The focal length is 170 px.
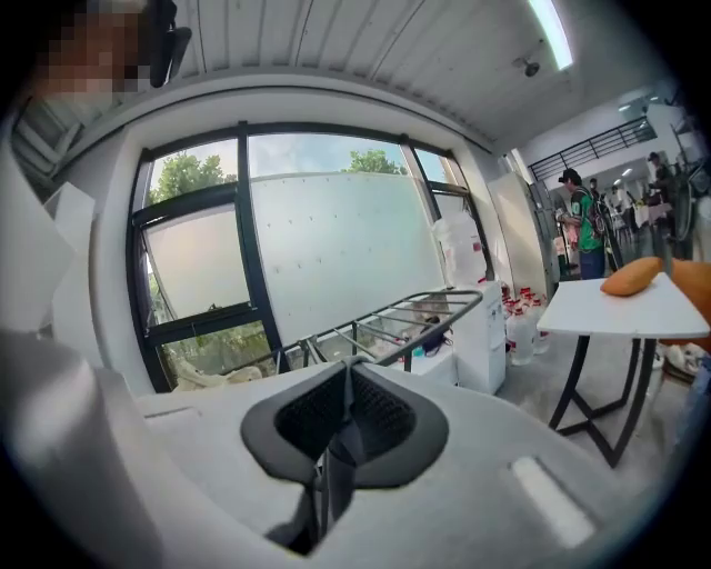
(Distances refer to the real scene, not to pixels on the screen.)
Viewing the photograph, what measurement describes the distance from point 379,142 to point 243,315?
2.009 m

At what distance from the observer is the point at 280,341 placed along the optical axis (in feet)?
3.037

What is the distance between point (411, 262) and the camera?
4.785 feet

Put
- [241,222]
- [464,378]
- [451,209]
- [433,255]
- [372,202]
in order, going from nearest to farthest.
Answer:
[241,222] < [464,378] < [372,202] < [433,255] < [451,209]

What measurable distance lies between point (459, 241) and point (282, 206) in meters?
1.217

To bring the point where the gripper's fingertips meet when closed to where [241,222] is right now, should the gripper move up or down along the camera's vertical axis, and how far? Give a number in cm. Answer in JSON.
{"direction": "up", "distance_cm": 42.2}

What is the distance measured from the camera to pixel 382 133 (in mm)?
1451

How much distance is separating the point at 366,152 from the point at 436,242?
44.66 inches

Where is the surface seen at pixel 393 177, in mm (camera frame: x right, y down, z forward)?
(416, -1034, 1473)

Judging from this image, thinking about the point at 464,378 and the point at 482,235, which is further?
the point at 482,235

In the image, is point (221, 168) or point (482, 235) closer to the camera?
point (221, 168)

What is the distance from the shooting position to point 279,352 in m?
0.654

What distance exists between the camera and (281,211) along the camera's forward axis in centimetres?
108.7

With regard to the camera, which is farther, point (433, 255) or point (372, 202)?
point (433, 255)

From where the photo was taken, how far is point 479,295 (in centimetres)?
57.0

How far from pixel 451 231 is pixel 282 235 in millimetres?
1124

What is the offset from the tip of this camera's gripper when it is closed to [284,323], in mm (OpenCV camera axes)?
(-432, 223, 942)

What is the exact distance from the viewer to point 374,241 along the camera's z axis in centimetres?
133.3

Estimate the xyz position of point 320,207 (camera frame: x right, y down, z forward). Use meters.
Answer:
(-0.233, -0.562, 1.189)

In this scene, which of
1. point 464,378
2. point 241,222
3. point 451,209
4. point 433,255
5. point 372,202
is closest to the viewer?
point 241,222

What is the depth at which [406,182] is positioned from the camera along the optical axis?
152.5 cm

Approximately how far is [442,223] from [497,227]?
137.8 centimetres

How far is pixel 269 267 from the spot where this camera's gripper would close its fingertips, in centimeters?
108.5

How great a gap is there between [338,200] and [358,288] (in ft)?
2.319

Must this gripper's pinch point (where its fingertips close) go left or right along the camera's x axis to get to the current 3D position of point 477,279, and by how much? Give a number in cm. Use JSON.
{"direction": "right", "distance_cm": 81.7}

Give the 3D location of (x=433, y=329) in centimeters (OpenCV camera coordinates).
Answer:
(22.9, 13.2, 43.1)

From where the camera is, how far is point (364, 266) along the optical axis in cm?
128.3
